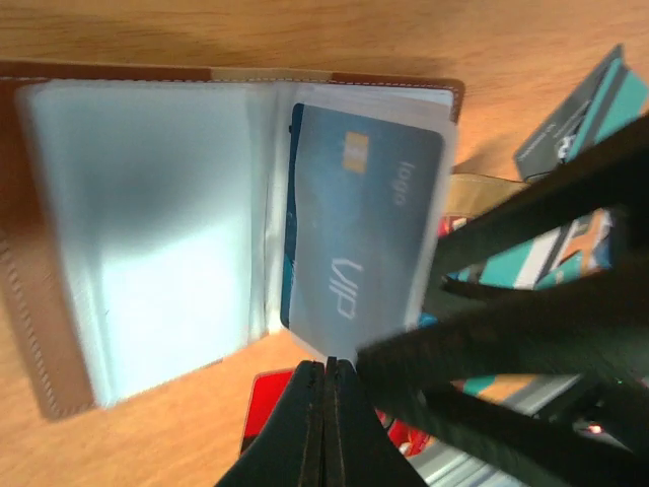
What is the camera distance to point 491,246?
10.7cm

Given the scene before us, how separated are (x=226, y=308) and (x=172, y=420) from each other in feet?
0.209

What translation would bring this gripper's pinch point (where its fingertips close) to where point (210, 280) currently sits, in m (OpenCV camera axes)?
(-0.036, -0.021, 0.033)

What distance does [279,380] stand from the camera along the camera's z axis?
18.4cm

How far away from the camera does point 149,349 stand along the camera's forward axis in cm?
12.7

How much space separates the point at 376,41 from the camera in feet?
0.448

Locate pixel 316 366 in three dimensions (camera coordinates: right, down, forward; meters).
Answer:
(-0.001, 0.028, 0.087)

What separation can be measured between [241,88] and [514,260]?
0.194 m

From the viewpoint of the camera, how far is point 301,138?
0.415 ft

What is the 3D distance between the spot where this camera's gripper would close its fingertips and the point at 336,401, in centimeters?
2.4

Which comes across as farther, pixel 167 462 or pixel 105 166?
pixel 167 462

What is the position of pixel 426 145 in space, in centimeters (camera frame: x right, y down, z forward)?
(2.5, -2.2, 9.3)

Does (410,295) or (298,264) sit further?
(298,264)

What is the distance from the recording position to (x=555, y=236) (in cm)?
24.7

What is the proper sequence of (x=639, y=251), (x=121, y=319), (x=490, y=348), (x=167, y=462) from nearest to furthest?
(x=490, y=348)
(x=639, y=251)
(x=121, y=319)
(x=167, y=462)

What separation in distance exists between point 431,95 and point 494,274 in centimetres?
12.2

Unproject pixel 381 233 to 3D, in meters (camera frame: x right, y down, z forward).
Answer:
(0.017, -0.002, 0.111)

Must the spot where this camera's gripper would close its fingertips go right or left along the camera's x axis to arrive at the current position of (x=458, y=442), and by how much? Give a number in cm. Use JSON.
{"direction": "right", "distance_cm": 2.7}

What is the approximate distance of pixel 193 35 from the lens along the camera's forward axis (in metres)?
0.109

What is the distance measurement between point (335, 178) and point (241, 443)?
0.470ft

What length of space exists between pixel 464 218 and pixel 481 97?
58 mm

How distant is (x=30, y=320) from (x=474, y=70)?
183mm

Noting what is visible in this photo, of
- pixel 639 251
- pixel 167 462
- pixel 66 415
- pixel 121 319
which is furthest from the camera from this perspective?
pixel 167 462

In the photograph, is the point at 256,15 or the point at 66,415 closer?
the point at 256,15

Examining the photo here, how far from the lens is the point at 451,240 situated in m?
0.111

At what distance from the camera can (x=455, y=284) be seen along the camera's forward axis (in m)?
0.120

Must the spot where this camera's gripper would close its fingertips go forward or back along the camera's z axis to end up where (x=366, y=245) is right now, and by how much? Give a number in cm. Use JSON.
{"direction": "forward", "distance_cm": 2.0}
